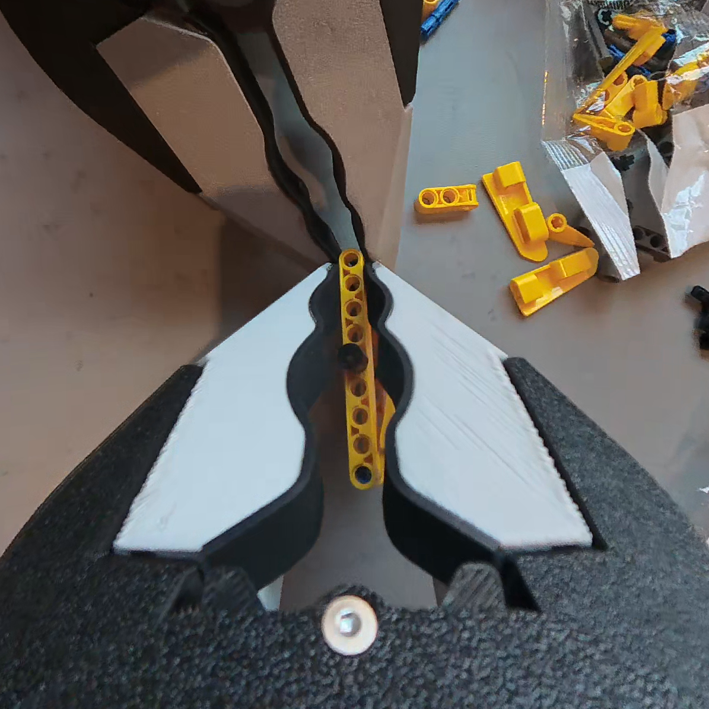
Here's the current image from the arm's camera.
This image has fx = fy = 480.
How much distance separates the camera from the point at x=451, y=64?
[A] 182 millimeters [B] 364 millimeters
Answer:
A
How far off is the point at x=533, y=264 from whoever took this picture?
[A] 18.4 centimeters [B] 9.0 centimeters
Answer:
A
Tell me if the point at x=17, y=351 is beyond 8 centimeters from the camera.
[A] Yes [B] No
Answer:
A
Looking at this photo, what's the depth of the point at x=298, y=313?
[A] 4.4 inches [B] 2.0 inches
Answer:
A
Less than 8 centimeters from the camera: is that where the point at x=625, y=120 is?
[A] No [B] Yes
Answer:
A
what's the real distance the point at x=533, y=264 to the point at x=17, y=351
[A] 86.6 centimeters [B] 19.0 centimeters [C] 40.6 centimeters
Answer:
B
